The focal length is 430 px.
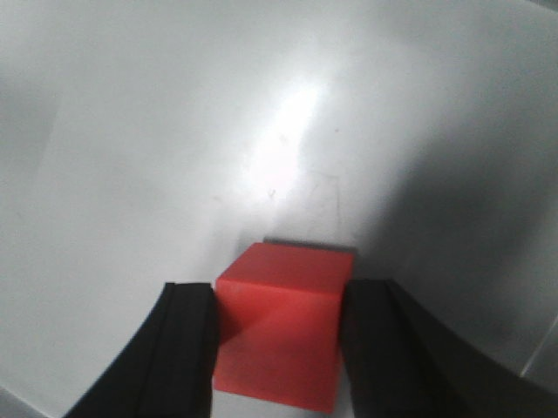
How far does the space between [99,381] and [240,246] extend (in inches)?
3.50

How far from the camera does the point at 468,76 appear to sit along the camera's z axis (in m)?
0.138

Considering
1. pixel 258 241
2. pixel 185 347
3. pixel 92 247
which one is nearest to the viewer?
pixel 185 347

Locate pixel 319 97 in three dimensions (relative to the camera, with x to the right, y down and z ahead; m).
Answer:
(0.014, -0.034, 0.152)

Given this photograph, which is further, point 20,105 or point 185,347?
point 20,105

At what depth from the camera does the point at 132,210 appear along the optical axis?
7.01 inches

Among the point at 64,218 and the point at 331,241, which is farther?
the point at 64,218

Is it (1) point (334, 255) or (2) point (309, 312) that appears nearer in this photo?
(2) point (309, 312)

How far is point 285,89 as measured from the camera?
0.155 metres

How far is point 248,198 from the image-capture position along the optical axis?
16.3cm

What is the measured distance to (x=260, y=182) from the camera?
0.529 ft

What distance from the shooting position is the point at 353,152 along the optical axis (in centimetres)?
15.1

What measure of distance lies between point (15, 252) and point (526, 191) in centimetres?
20.5

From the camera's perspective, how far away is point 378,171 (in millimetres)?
150

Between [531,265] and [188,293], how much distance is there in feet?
0.350

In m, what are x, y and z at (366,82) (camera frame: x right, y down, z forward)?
(0.029, -0.038, 0.148)

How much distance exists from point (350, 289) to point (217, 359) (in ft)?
0.135

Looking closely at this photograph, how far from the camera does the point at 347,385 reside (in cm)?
15.5

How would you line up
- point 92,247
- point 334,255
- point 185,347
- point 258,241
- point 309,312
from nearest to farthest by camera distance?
point 185,347 → point 309,312 → point 334,255 → point 258,241 → point 92,247

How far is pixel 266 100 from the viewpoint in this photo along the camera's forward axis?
0.519ft

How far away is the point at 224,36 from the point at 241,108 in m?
0.027

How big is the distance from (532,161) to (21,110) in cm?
20.0

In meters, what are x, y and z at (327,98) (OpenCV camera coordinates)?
(0.016, -0.033, 0.151)
